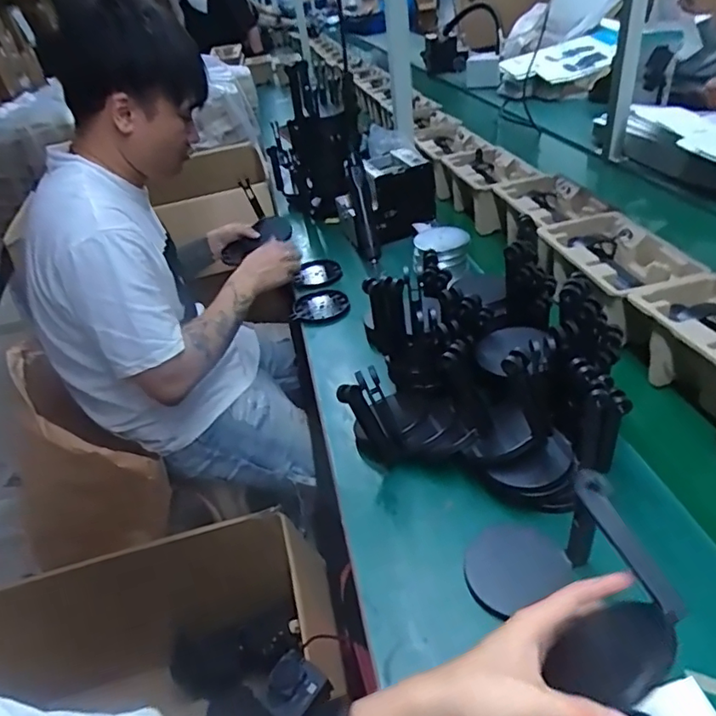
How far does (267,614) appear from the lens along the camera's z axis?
3.398ft

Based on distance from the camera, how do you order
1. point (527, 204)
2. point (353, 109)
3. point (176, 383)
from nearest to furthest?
point (176, 383)
point (527, 204)
point (353, 109)

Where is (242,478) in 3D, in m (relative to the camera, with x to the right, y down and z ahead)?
(-0.226, 0.236, 1.058)

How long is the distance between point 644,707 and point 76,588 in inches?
37.39

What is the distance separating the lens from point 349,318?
3.033 ft

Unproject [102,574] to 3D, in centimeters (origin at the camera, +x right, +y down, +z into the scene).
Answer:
(-47.2, 40.0, 99.7)

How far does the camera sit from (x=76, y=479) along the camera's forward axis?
99.4 centimetres

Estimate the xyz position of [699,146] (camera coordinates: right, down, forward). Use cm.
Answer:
(74.1, -45.9, 117.1)

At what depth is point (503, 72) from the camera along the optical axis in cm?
210.0

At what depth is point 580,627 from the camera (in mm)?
400

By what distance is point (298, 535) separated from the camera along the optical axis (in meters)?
1.046

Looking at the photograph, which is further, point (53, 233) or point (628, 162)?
point (628, 162)

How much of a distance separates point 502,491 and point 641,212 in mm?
1204

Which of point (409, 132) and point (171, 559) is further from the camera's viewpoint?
point (409, 132)

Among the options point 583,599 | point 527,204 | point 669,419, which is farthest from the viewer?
point 527,204

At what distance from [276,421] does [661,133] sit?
1144mm

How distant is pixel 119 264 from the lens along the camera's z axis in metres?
0.773

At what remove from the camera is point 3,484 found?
1.745 m

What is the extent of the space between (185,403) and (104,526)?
334 mm

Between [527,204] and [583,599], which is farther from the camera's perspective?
[527,204]

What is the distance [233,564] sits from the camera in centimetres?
103.7

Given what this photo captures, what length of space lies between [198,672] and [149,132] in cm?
96.3

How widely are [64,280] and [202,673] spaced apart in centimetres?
75.9
